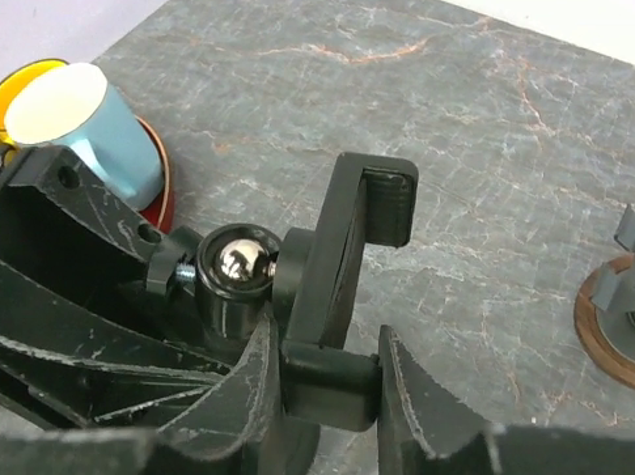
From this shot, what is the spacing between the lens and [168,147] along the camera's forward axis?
514 millimetres

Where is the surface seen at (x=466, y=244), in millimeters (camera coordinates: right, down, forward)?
(110, 5, 372)

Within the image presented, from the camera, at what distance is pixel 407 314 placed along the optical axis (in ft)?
1.164

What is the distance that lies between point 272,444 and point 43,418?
0.451 feet

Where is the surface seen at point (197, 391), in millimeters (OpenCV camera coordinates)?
(-42, 54, 180)

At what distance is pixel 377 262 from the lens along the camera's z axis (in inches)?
15.09

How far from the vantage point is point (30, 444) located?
3.4cm

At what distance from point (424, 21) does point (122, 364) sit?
466 millimetres

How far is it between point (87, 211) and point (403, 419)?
0.457 feet

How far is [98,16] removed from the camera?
0.685 m

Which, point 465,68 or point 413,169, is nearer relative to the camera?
point 413,169

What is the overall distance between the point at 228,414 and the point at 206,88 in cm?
51.0

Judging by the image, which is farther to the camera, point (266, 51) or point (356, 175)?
point (266, 51)

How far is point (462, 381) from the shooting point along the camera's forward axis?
1.050 ft

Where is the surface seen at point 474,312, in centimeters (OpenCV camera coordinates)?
(10.8, 5.1, 34.3)

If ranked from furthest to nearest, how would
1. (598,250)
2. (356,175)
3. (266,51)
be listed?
(266,51) > (598,250) > (356,175)

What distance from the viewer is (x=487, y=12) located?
502 millimetres

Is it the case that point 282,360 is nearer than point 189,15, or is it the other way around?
point 282,360

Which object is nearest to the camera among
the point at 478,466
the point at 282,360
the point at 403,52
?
the point at 478,466

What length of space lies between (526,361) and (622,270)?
88mm

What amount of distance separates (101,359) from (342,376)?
0.294 ft

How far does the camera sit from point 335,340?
12.9 centimetres

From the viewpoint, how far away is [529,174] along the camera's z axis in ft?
1.276
